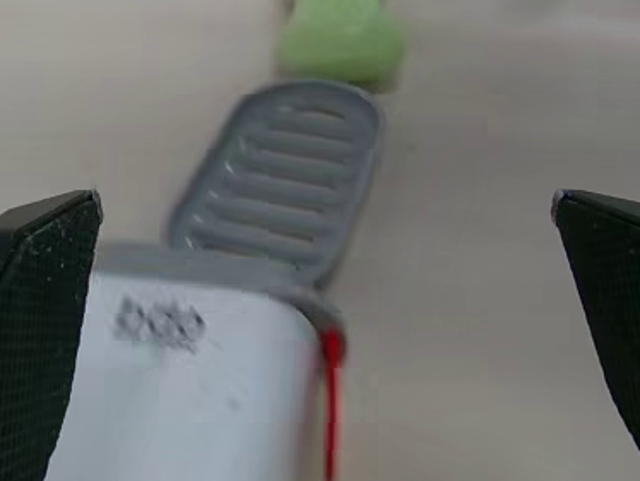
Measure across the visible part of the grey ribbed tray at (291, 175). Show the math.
Real size ≈ 5.6 cm
Edges: (209, 150), (364, 198)
Size in the image = √((364 − 209)² + (198 − 150)²) = 162 px
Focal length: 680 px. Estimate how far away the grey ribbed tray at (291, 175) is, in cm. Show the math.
Depth = focal length × real size / size in the image = 680 × 5.6 / 162 = 23.5 cm
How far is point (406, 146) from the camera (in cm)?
24.8
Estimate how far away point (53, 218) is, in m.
0.09
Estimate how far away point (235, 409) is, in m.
0.14
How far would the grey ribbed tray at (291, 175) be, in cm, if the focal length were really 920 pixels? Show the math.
Depth = focal length × real size / size in the image = 920 × 5.6 / 162 = 31.8 cm
